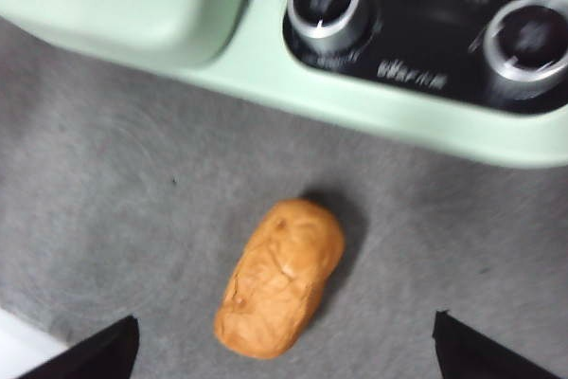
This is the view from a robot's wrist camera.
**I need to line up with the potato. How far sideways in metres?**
0.003 metres left.

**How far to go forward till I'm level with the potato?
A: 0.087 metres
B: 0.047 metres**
A

